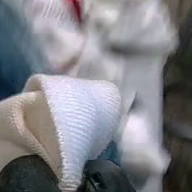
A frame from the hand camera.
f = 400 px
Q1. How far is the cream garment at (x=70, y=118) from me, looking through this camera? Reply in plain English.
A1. Around 87 mm.

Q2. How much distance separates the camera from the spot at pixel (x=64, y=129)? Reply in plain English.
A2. Maybe 85 mm.

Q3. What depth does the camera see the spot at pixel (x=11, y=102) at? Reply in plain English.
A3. About 95 mm.

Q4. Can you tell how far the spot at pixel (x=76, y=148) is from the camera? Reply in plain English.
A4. Roughly 84 mm from the viewpoint.

